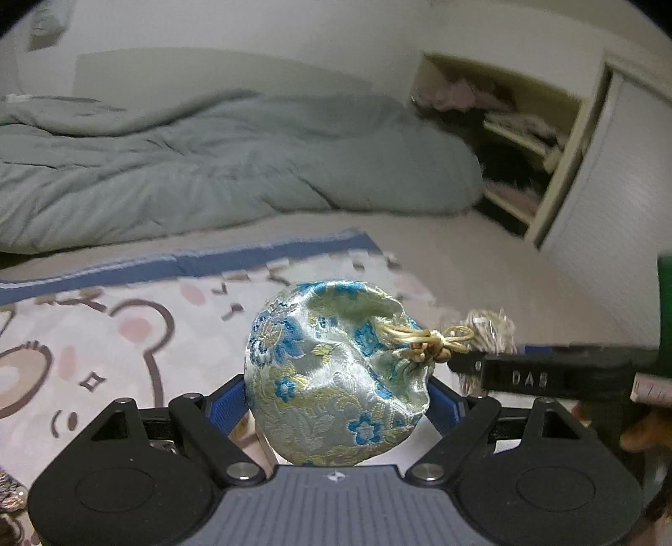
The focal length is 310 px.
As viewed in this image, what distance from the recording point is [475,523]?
1.70 inches

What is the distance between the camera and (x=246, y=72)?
32.67 inches

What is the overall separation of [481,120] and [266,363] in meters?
1.322

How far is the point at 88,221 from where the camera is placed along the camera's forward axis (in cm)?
43.6

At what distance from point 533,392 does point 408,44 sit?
1.523m

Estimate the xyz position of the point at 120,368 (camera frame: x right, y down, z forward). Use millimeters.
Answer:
(-255, 71, 303)

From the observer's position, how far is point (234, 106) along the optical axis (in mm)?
767

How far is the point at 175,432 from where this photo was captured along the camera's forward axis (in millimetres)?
87

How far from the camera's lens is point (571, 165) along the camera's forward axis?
76.2cm

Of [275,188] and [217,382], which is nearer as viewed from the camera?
[217,382]

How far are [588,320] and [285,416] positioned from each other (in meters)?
0.968

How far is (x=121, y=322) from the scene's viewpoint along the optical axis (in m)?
0.346

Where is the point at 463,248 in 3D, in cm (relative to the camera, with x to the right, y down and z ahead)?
(35.5, -16.6, 82.1)

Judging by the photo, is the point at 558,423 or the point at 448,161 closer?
the point at 558,423

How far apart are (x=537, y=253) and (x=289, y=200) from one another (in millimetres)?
852

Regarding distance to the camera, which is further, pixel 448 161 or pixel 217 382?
pixel 448 161

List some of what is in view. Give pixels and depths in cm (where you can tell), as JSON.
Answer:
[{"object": "pale brocade drawstring pouch", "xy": [332, 374], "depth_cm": 11.7}, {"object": "bear-print blanket", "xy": [105, 336], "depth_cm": 32.2}, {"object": "white door", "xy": [609, 210]}]

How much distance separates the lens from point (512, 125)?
927mm
